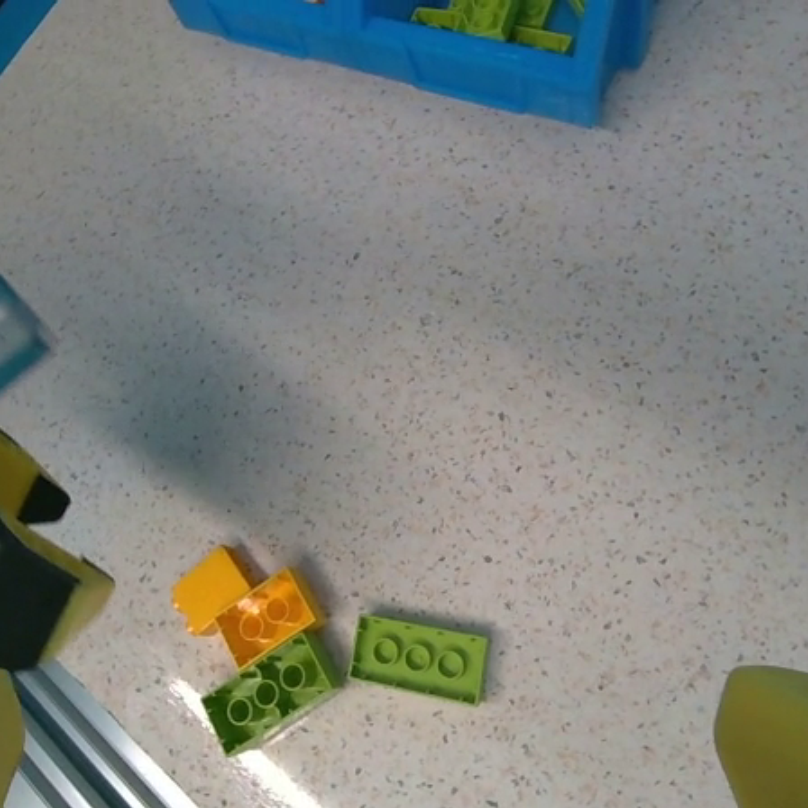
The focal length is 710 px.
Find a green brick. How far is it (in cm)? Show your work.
Location: (412, 657)
Edge pixels: (356, 644), (484, 672)
Apparent span = √((484 - 356)² + (672 - 644)²) = 131 px
Real span ≈ 6.4 cm
Distance from the camera = focal length × real span / apparent span = 710 × 6.4 / 131 = 34.7 cm
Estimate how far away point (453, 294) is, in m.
0.398
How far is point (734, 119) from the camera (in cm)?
37.6
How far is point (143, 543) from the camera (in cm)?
41.3
